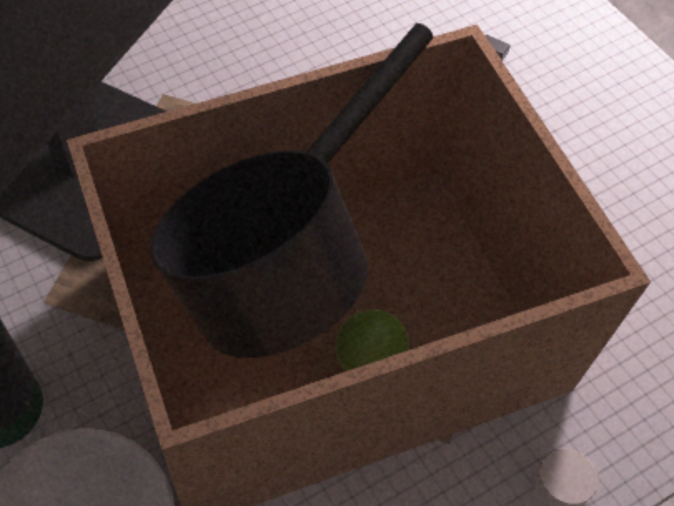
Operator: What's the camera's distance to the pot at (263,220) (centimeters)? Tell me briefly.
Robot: Somewhere near 86.0 cm.
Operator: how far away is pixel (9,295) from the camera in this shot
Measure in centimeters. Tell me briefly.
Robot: About 93.4 cm from the camera.
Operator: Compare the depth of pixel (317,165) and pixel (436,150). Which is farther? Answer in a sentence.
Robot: I think pixel (436,150).
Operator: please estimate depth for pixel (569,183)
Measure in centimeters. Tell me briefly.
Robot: About 77.4 cm.
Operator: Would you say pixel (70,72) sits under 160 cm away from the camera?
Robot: Yes.
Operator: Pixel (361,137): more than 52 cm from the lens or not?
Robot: Yes.
